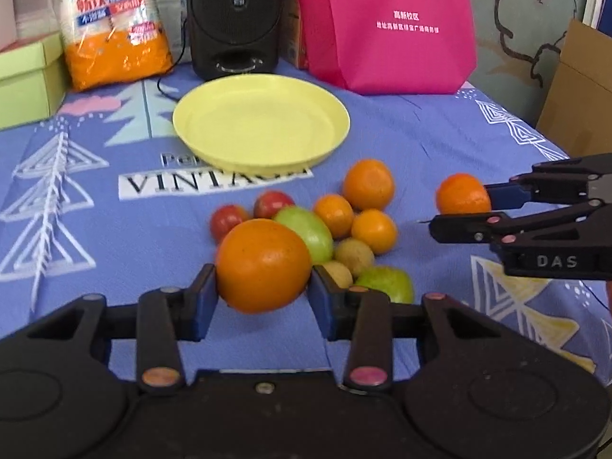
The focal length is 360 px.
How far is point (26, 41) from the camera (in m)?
0.375
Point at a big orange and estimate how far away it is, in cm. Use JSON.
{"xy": [262, 258], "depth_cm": 13.6}
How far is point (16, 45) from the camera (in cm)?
34.9
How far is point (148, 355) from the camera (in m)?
0.066
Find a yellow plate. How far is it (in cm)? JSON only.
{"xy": [254, 125], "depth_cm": 37.8}
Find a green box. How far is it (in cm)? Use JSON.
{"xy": [16, 87], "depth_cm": 33.3}
